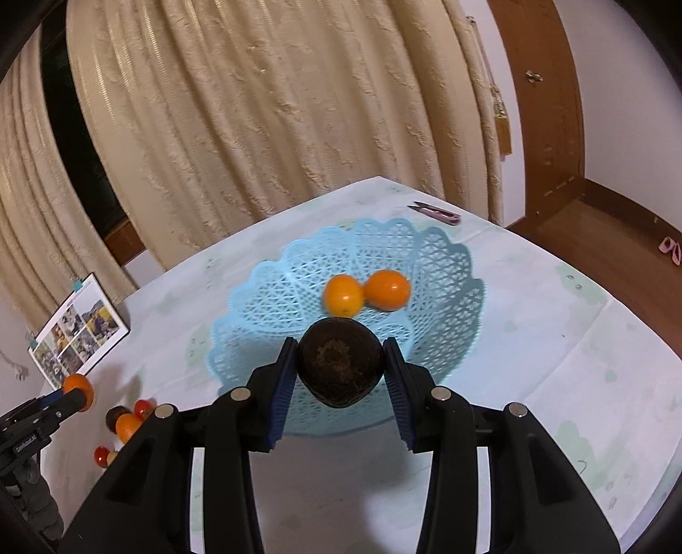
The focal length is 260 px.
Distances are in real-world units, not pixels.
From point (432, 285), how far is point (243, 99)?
2.287 feet

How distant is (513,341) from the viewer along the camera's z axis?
0.534ft

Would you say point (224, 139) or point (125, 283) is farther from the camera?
point (125, 283)

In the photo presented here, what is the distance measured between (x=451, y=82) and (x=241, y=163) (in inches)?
26.39

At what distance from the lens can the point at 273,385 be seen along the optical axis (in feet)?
0.274

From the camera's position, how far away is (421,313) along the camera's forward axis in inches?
8.23

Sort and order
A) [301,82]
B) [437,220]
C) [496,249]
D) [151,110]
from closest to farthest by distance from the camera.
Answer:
[496,249]
[437,220]
[151,110]
[301,82]

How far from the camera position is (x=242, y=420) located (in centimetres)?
6.8

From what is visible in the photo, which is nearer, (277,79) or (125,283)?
(277,79)

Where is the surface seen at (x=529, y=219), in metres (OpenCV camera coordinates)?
(1.158, -0.362, 1.245)

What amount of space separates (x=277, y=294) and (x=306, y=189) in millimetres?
506

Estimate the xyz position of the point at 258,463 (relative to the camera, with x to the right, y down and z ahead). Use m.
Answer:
(-0.059, 0.137, 0.153)

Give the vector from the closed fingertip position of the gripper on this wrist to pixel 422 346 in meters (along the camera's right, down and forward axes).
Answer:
(0.062, 0.014, 0.057)

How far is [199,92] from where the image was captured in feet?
1.402

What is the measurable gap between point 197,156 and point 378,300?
666mm

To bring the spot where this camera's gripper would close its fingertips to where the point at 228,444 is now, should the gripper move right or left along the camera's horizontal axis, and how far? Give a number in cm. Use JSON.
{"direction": "left", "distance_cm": 3.0}

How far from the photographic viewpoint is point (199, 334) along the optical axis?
0.996 ft

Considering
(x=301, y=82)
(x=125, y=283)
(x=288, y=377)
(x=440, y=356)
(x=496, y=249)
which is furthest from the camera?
(x=125, y=283)

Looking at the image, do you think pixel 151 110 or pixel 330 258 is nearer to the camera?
pixel 330 258

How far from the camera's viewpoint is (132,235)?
2.093 feet

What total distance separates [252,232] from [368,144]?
46.4 cm

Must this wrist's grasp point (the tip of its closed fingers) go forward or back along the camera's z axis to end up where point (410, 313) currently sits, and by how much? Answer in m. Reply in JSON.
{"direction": "forward", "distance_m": 0.089}

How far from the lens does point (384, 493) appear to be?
11.7 centimetres

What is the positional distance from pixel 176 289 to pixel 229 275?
0.146 meters

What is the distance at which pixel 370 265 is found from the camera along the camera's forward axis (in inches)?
10.50

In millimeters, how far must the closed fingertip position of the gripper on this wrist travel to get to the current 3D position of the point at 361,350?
27

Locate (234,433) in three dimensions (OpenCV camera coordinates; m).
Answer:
(-0.028, 0.042, 0.058)
